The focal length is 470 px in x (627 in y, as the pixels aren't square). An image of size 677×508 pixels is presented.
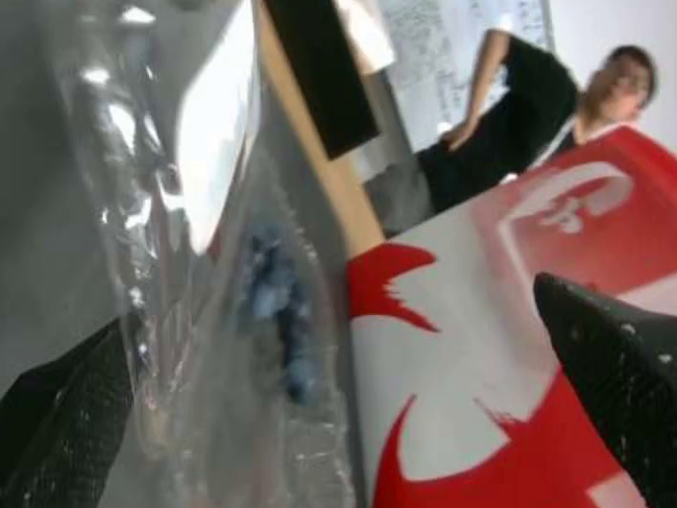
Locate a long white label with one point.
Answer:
(216, 127)

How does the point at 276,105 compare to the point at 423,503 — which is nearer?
the point at 423,503

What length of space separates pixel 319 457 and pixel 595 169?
0.290 m

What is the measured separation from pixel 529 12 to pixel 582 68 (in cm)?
43.9

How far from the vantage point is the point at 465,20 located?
249.7cm

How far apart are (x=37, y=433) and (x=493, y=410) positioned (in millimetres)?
328

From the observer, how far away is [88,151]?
17.9cm

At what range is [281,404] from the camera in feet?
0.896

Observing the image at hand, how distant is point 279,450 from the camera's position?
0.255 meters

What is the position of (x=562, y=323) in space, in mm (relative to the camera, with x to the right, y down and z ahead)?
(54, 13, 117)

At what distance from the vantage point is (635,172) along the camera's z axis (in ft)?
1.255

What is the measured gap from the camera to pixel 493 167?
5.873 ft

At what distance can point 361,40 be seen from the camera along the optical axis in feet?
1.977

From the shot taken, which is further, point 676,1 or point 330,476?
point 676,1

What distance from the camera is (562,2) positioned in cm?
250.9

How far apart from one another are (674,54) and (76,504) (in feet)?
10.848

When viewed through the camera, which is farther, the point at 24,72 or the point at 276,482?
the point at 276,482

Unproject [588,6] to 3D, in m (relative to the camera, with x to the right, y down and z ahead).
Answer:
(1.278, -0.958, 2.525)
